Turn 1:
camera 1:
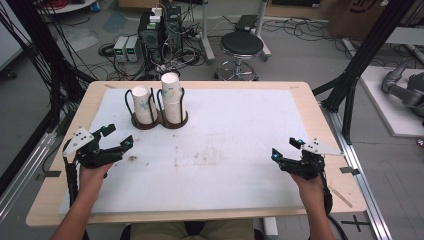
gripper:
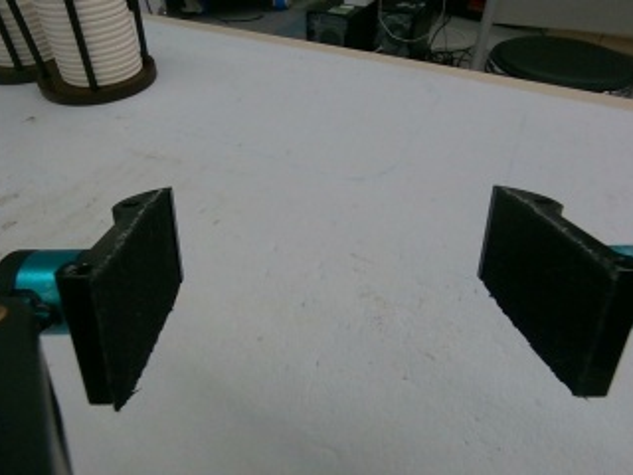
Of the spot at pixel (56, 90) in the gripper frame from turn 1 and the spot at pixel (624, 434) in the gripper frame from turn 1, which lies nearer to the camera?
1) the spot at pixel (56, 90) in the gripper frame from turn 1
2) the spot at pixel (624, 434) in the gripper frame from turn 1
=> 2)
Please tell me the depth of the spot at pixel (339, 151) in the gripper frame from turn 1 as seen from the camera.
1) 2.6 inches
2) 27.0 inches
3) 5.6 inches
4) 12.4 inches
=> 4)
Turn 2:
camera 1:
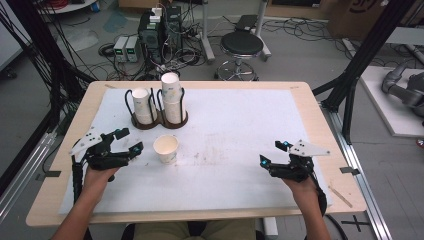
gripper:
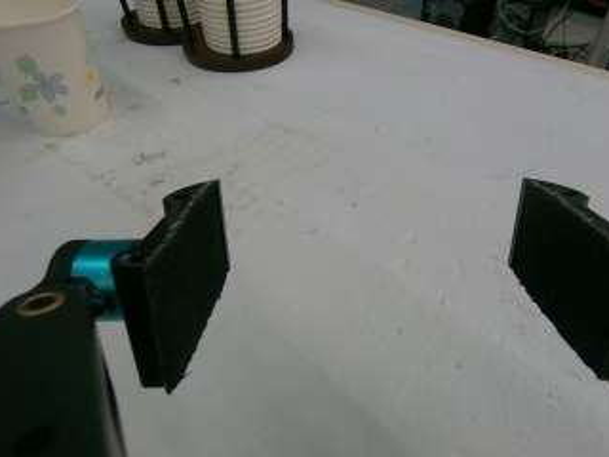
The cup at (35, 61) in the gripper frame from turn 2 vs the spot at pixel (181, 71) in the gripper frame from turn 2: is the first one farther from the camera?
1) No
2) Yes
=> 1)
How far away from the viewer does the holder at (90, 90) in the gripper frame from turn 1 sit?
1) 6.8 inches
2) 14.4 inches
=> 2)
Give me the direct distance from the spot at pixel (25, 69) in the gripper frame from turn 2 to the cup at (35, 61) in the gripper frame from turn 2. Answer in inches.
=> 0.3 inches
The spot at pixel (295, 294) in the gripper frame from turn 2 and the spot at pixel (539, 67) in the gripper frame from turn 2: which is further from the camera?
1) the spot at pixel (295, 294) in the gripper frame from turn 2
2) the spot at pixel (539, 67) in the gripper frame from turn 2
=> 2)
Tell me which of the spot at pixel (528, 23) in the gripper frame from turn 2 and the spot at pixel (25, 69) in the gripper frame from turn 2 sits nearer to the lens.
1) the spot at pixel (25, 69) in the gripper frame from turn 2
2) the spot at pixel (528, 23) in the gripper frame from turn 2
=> 1)
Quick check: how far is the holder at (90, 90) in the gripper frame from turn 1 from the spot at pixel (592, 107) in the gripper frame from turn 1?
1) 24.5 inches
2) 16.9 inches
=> 2)
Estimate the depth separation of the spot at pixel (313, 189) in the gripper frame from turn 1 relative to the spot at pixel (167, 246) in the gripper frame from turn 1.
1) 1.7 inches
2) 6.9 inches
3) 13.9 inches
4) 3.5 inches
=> 2)
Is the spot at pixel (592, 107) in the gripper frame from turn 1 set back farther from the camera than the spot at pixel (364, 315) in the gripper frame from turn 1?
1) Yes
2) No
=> 1)
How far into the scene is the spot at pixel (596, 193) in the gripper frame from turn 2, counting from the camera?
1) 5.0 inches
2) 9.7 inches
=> 2)
